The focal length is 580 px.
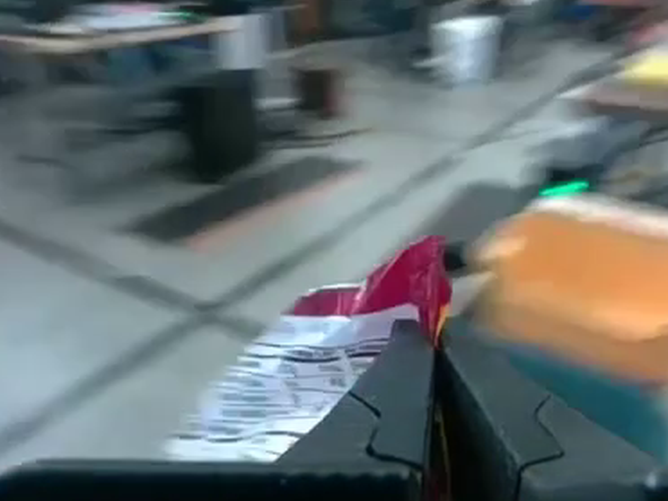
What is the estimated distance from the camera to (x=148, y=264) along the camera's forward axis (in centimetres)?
265.4

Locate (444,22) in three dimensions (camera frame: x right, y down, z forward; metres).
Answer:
(1.012, -2.079, 5.210)

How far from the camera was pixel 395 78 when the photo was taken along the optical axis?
227.33 inches

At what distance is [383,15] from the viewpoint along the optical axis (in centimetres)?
529.0

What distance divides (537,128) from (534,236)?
4095 millimetres

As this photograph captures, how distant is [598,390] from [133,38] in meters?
3.343

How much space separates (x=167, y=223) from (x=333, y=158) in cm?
130.2

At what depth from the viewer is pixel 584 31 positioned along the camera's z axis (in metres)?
4.981

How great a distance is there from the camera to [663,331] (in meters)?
0.446

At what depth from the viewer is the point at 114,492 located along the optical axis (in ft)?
0.116

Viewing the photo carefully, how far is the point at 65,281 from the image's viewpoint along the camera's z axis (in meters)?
2.538

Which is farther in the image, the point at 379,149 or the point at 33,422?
the point at 379,149

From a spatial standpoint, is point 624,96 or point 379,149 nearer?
point 624,96

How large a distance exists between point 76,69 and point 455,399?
3781 millimetres

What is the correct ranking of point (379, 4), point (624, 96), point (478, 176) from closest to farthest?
1. point (624, 96)
2. point (478, 176)
3. point (379, 4)

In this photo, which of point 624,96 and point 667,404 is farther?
point 624,96

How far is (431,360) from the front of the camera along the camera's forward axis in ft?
0.282

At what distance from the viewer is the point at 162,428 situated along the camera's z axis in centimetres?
168.9

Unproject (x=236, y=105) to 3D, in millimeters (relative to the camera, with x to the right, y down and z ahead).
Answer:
(-581, -878, 3567)

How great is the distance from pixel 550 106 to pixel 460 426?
5048 mm

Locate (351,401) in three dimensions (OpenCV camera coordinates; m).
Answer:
(0.002, 0.019, 0.073)

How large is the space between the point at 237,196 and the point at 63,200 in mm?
976

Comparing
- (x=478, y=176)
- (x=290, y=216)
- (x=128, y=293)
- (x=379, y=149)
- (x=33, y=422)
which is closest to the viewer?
(x=33, y=422)
